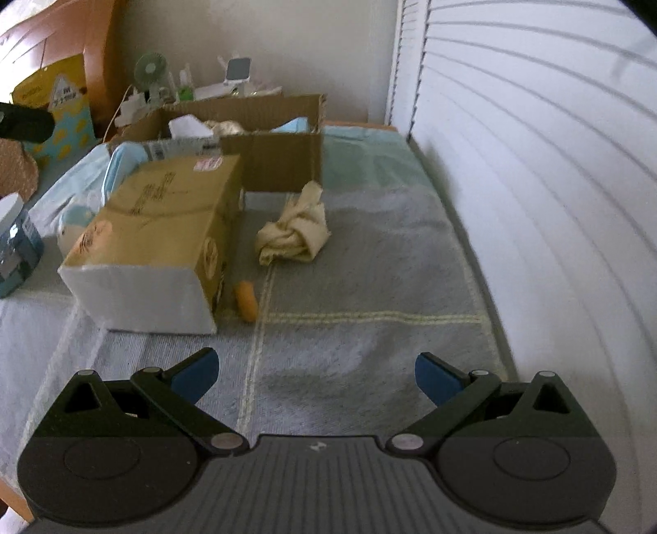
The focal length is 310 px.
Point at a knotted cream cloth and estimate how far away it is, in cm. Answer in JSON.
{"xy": [297, 230], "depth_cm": 20.8}
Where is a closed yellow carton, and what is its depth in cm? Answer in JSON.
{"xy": [160, 221], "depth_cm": 15.7}
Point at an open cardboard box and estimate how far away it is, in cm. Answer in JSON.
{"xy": [279, 159], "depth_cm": 25.7}
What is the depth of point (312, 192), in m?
0.23
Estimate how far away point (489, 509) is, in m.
0.04
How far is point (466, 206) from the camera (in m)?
0.27
